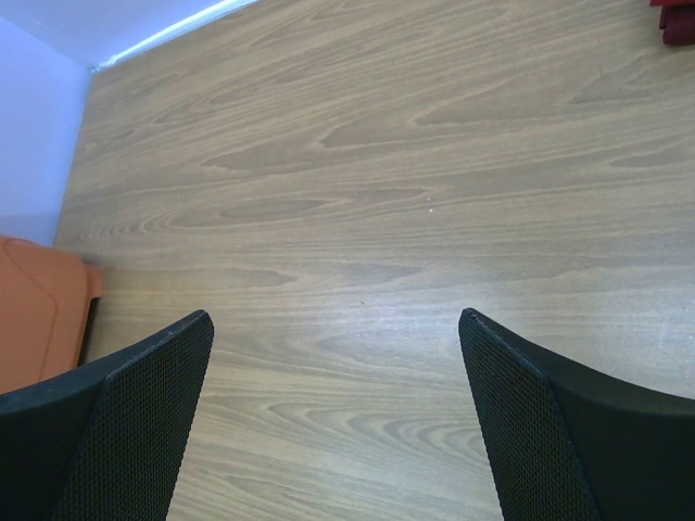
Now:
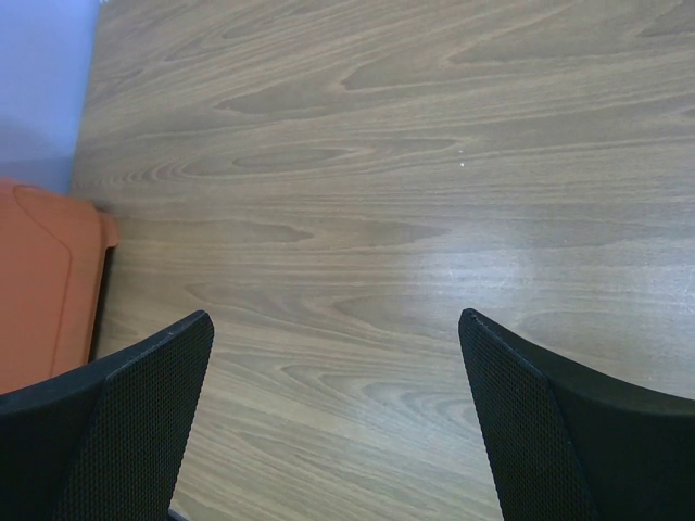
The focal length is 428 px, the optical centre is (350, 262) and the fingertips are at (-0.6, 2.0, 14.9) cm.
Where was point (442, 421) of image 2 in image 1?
[425, 447]
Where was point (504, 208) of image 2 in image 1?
[469, 247]
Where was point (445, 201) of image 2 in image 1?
[417, 243]
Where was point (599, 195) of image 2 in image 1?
[550, 233]
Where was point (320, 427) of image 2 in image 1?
[307, 463]
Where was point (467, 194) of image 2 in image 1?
[436, 236]
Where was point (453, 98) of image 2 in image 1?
[420, 153]
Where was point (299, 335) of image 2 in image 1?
[285, 374]
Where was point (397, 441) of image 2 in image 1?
[382, 471]
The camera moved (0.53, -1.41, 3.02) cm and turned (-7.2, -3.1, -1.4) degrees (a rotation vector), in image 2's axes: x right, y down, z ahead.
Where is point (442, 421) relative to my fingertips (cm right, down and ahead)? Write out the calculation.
In image 1: (425, 447)
Lens distortion: small
Corrected for the turn = (425, 447) rotated by (7.2, 3.1, 1.4) degrees = (441, 390)
Parallax in y = 390 - 421 = -31 px
Pixels from centre = 390 - 262 = 128 px
Depth = (focal length * move down - pixels from centre * move ahead) / parallax = (428 * (-1.41) - 128 * 3.02) / (-31) = (-603.48 - 386.56) / (-31) = -990.04 / (-31) = 31.9 cm
Right of the camera = (x - centre x) * depth / focal length = (442 - 350) * 31.9 / 428 = 6.9 cm
Down from the camera = (y - centre y) * depth / focal length = (421 - 262) * 31.9 / 428 = 11.9 cm
Offset = (right, down, depth) - fingertips = (6.9, 11.9, 31.9) - (-0.6, 2.0, 14.9) = (7.5, 9.9, 17.0) cm
Would the fingertips close on that exact spot? no
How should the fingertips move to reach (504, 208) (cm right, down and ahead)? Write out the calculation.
In image 1: (469, 247)
Lens distortion: small
Corrected for the turn = (469, 247) rotated by (7.2, 3.1, 1.4) degrees = (497, 195)
Parallax in y = 195 - 208 = -13 px
Pixels from centre = 195 - 262 = -67 px
Depth = (focal length * move down - pixels from centre * move ahead) / parallax = (428 * (-1.41) - (-67) * 3.02) / (-13) = (-603.48 - (-202.34)) / (-13) = -401.14 / (-13) = 30.9 cm
Right of the camera = (x - centre x) * depth / focal length = (504 - 350) * 30.9 / 428 = 11.1 cm
Down from the camera = (y - centre y) * depth / focal length = (208 - 262) * 30.9 / 428 = -3.9 cm
Offset = (right, down, depth) - fingertips = (11.1, -3.9, 30.9) - (-0.6, 2.0, 14.9) = (11.7, -5.9, 16.0) cm
Would the fingertips close on that exact spot? no
